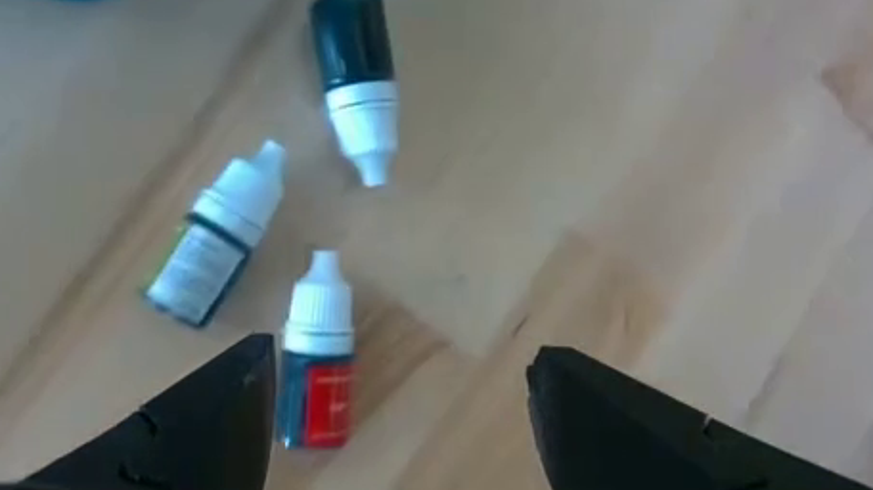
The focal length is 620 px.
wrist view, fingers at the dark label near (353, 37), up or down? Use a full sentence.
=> In this camera frame, the fingers aim at the dark label near (353, 37) once they move up.
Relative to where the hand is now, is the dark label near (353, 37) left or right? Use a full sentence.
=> Measured against the claw, the dark label near (353, 37) lies left.
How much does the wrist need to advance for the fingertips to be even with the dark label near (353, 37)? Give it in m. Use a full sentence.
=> Depth-wise, along the approach, the dark label near (353, 37) lies in front of the fingers by 0.073 m.
